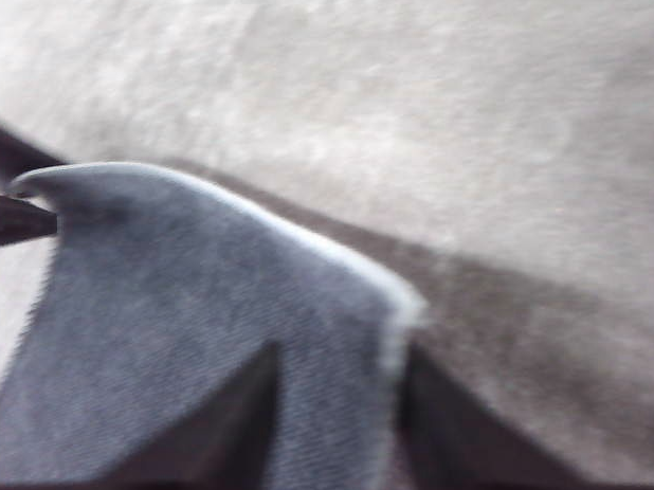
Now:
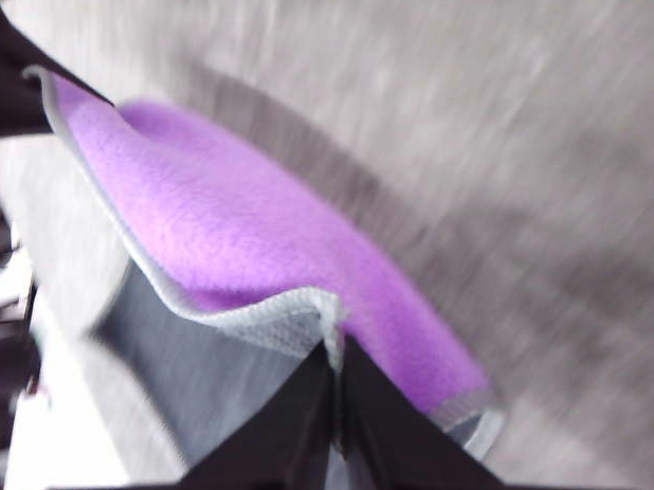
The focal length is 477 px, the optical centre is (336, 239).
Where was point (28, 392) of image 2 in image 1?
out of view
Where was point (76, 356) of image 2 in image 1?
out of view
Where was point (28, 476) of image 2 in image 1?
out of view
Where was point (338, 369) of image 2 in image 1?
on the gripper
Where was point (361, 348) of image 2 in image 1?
on the gripper
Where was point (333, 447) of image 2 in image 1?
on the gripper
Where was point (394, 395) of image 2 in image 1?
on the gripper
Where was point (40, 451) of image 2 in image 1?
out of view
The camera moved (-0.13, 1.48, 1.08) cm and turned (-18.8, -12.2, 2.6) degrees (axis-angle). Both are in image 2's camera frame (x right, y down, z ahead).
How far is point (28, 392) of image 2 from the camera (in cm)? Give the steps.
Match in image 1: out of view, so can't triangulate
Depth ≈ 47.6 cm
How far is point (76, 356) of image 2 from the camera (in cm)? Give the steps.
Match in image 1: out of view, so can't triangulate
Depth ≈ 39.1 cm
